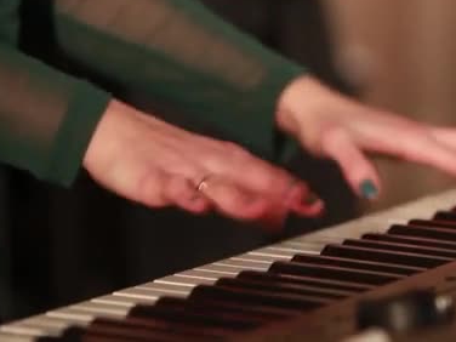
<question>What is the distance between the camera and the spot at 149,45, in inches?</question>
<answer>Close to 64.7 in.</answer>
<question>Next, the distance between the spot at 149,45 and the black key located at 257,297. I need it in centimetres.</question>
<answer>37.1 cm</answer>
